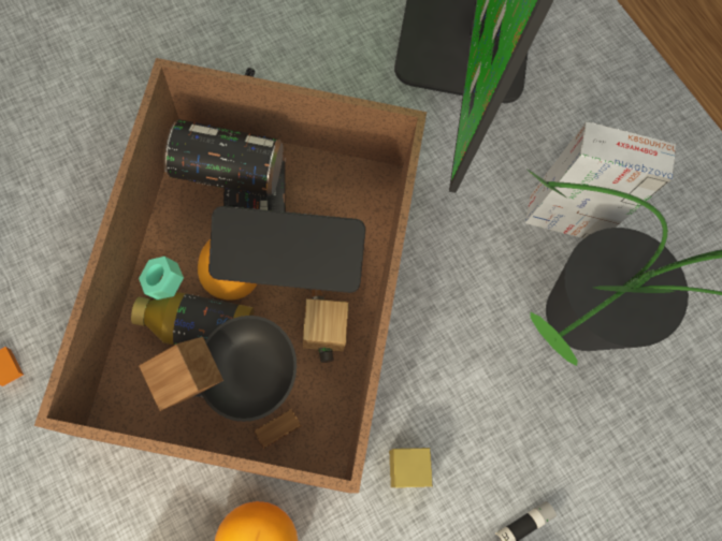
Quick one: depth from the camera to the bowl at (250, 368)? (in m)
It's roughly 0.711 m from the lens.
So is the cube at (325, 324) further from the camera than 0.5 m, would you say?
yes
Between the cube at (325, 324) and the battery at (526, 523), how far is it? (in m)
About 0.295 m apart.
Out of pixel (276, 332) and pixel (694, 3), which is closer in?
Pixel (276, 332), I think.
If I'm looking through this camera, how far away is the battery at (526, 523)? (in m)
Estimated at 0.723 m.
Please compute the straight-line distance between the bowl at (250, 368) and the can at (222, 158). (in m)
I get 0.228 m.
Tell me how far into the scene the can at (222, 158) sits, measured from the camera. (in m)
Around 0.743 m.
